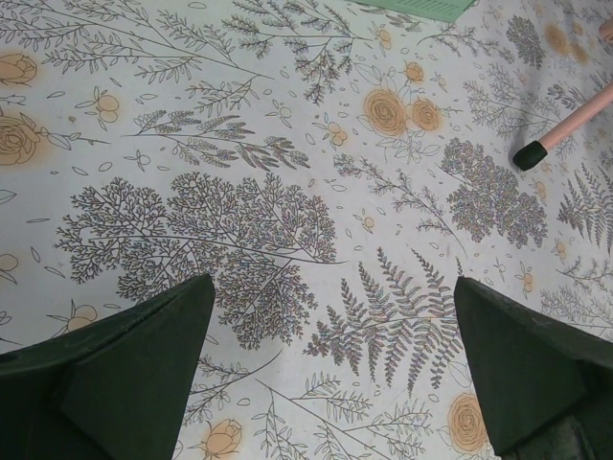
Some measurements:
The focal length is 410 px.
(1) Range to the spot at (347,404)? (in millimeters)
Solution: The depth is 252 millimeters.
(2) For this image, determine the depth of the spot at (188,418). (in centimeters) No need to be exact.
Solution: The camera is 22 centimeters from the spot at (188,418).
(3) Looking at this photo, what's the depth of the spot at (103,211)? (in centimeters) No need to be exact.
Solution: 22 centimeters, roughly.
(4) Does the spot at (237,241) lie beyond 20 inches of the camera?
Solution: No.
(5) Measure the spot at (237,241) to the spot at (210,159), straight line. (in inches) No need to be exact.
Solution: That's roughly 2 inches.
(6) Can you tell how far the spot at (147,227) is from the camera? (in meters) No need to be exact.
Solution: That's 0.23 meters.
